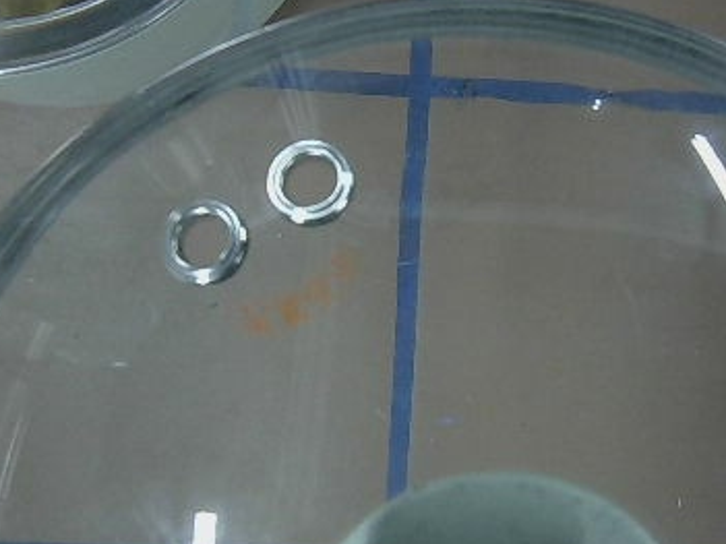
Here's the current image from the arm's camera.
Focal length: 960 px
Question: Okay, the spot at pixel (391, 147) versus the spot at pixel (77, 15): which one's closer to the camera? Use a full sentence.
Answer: Between the spot at pixel (391, 147) and the spot at pixel (77, 15), the one closer to the camera is the spot at pixel (77, 15).

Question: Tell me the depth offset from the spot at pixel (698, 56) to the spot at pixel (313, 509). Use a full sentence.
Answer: Along the optical axis, the spot at pixel (313, 509) is offset behind the spot at pixel (698, 56) by 26.0 centimeters.

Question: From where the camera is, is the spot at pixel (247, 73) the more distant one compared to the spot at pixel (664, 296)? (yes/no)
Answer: no

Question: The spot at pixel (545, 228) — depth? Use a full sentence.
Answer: Along the camera's viewing axis, the spot at pixel (545, 228) is 45.6 centimeters out.

